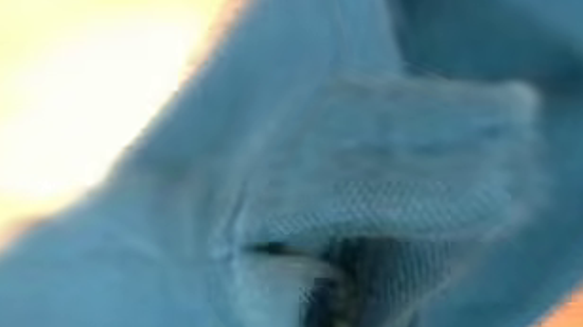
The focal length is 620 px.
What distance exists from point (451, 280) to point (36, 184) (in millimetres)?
201

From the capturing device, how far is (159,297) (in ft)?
0.813

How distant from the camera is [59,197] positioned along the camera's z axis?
11.29 inches

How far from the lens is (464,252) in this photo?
0.603ft

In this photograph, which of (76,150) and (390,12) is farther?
(76,150)

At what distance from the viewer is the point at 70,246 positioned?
0.275 m

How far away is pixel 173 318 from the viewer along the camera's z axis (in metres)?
0.244

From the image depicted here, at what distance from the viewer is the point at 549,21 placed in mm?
175

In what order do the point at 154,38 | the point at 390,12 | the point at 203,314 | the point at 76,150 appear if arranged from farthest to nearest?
the point at 76,150 > the point at 154,38 > the point at 203,314 > the point at 390,12

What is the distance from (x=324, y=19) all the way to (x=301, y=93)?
2.8 cm

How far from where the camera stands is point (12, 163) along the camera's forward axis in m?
0.303

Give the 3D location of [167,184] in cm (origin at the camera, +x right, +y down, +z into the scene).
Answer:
(-5.0, 0.8, 25.1)

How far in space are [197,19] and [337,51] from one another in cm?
6.8

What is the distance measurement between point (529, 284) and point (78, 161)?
198 millimetres

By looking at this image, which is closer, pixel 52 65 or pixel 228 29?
pixel 228 29

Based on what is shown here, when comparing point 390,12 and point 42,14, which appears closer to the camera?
point 390,12

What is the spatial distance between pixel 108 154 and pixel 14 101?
0.068 m

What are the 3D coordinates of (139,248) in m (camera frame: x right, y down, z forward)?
(-0.062, 0.035, 0.254)

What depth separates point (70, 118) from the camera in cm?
28.4

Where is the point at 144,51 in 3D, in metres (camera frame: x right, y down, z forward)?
(-0.062, -0.047, 0.264)

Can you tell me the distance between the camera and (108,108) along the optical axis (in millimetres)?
273

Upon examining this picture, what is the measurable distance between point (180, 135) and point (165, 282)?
0.194ft

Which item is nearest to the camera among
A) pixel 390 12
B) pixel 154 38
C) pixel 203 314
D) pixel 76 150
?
pixel 390 12
